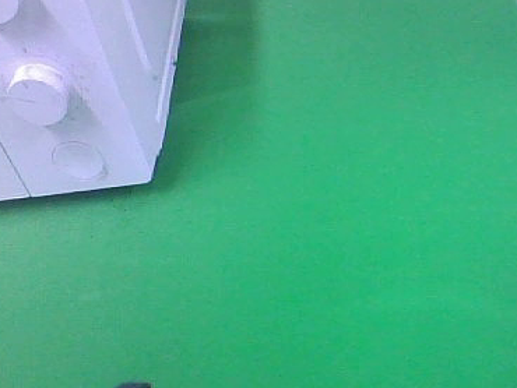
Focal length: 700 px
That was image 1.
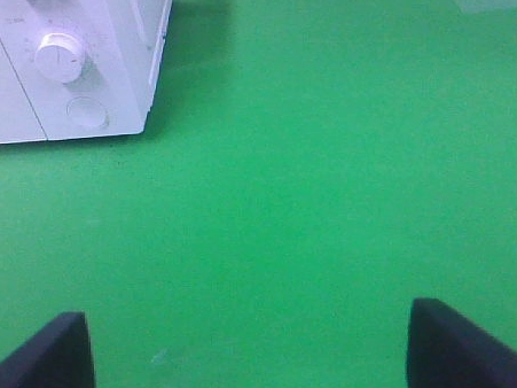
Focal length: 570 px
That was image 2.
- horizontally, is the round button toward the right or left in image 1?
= left
